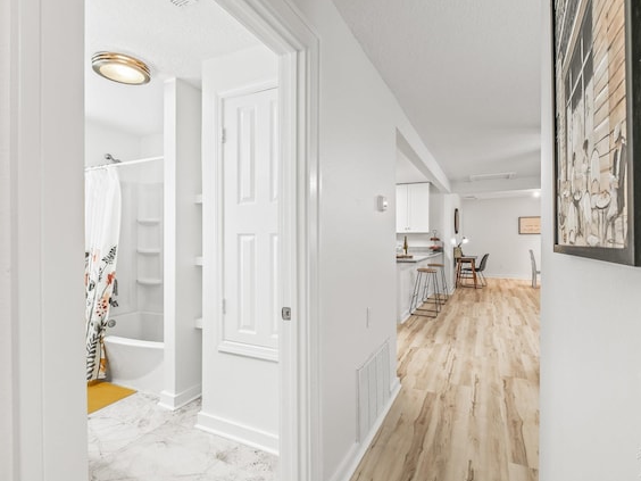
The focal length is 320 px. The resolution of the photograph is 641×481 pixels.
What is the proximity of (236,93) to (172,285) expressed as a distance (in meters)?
1.52

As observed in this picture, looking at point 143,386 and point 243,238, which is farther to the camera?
point 143,386

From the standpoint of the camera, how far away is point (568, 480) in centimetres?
68

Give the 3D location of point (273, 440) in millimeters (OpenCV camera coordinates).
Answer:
(-292, 1264, 2039)

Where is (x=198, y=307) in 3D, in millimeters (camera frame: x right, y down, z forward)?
(-1005, 557, 2710)

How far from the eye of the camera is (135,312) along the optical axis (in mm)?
3678

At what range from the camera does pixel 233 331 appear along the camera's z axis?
2207 mm

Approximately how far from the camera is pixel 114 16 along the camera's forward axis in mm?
1883

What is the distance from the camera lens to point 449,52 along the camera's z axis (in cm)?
206

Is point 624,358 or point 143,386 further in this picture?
point 143,386

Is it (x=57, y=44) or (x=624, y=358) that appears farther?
(x=57, y=44)

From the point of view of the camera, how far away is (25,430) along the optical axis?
59 cm

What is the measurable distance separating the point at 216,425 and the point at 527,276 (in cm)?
960

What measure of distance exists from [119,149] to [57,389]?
420 centimetres

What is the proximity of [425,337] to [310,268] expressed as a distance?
329cm

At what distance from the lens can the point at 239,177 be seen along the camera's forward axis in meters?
2.22

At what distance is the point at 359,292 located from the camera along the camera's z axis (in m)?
1.99

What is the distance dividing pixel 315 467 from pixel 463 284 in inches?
314

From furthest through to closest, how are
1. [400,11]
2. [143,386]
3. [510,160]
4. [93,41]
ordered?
[510,160]
[143,386]
[93,41]
[400,11]

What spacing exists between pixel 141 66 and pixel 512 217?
9.68m

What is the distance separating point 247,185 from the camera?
2.19 metres

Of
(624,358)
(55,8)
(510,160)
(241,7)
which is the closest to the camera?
(624,358)

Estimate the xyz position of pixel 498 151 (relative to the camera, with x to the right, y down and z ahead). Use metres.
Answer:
(2.59, -1.28, 4.51)
